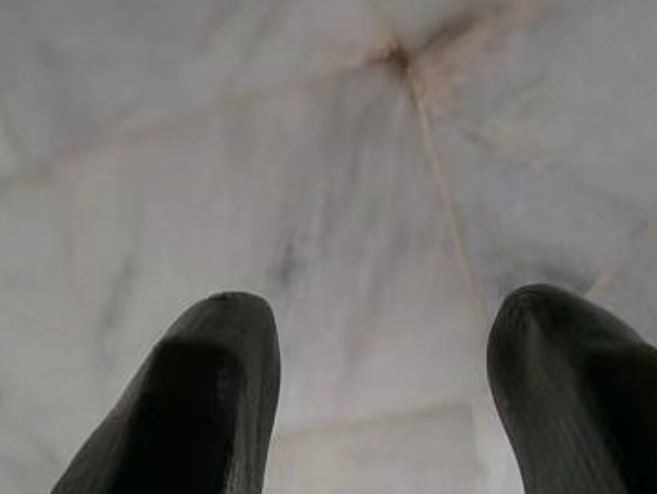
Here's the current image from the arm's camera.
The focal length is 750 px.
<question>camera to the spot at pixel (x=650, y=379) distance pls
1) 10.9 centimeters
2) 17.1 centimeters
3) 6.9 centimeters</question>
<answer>3</answer>
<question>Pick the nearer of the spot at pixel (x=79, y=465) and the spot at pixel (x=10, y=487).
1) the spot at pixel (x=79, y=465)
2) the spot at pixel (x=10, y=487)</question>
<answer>1</answer>
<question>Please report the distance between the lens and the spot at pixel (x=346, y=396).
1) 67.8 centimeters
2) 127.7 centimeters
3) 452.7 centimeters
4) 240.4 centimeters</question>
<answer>1</answer>
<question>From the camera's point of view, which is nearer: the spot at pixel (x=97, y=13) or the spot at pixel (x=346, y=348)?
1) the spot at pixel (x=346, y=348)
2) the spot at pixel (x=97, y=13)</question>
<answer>1</answer>
